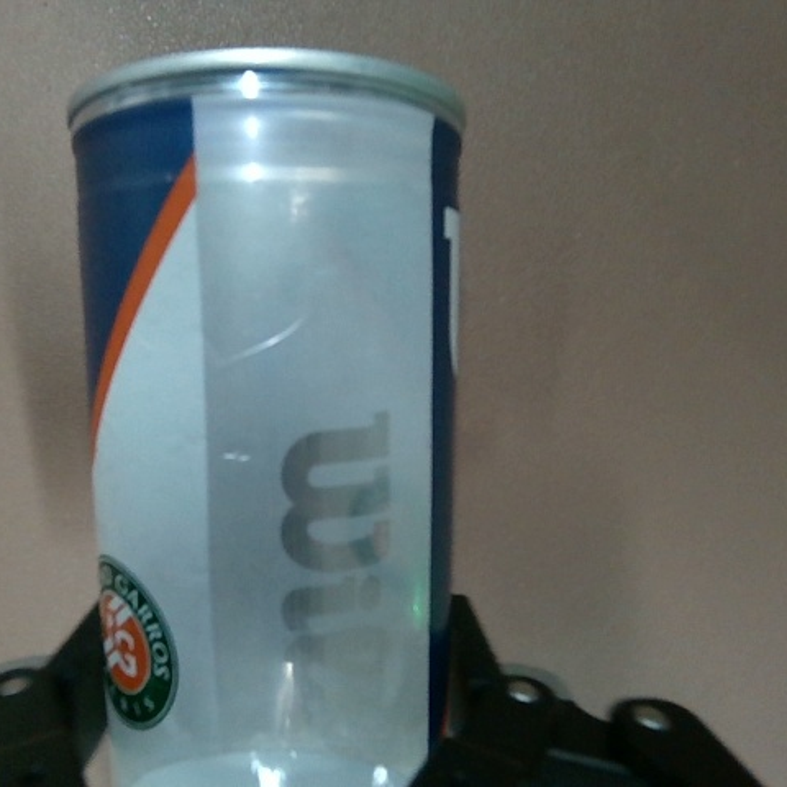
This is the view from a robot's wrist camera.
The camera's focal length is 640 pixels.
Question: Looking through the wrist camera, do I go up or down to face the can near (x=272, y=443) head-on?
Answer: up

